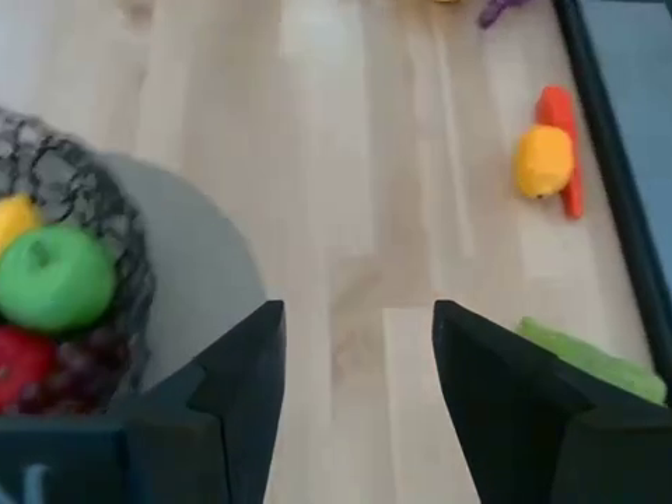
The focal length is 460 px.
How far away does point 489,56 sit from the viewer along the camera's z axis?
0.528m

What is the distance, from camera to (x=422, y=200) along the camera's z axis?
448 mm

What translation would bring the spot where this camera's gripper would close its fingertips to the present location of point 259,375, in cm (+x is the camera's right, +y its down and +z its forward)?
(-1.8, 0.6, -2.3)

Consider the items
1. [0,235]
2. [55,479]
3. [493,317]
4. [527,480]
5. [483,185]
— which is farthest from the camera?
[483,185]

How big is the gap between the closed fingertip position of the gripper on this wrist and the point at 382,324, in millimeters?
294

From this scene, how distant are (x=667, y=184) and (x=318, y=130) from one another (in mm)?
1516

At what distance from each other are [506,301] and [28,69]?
0.530m

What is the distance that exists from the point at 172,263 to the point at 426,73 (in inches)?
13.51

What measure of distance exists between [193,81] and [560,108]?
383 mm

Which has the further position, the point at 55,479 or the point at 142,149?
the point at 142,149

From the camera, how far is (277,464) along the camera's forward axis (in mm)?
346

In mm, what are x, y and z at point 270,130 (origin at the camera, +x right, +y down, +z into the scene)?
(-67, -123, 454)

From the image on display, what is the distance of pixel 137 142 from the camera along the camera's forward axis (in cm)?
42.9

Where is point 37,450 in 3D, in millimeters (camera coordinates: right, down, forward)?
(-23, 15, 32)

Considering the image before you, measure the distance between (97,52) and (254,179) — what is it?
22.9cm

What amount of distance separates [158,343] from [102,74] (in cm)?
29.4

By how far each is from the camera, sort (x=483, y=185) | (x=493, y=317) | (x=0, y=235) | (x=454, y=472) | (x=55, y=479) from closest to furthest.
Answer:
(x=55, y=479), (x=0, y=235), (x=454, y=472), (x=493, y=317), (x=483, y=185)

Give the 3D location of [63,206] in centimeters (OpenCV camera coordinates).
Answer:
(-23.6, -4.0, 37.4)

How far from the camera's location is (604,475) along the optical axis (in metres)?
0.054

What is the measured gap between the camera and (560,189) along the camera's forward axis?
18.44 inches

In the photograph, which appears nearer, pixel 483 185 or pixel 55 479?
pixel 55 479

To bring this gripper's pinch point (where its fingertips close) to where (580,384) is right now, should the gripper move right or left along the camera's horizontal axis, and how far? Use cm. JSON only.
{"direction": "right", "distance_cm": 3.2}

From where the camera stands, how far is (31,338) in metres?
0.291

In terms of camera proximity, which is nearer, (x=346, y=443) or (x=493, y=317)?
(x=346, y=443)

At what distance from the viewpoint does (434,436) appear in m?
0.371

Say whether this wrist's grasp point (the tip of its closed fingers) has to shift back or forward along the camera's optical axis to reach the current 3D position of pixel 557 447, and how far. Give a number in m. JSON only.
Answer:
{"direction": "back", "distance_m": 0.048}

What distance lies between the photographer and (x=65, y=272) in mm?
289
